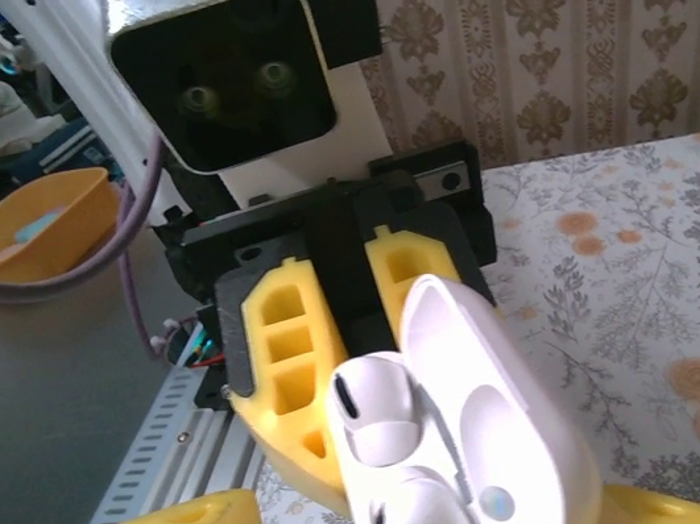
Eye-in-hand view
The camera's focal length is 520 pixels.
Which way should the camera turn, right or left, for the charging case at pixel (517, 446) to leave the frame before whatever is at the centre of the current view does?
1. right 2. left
2. left
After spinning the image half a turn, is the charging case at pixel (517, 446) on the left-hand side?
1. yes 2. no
1. yes
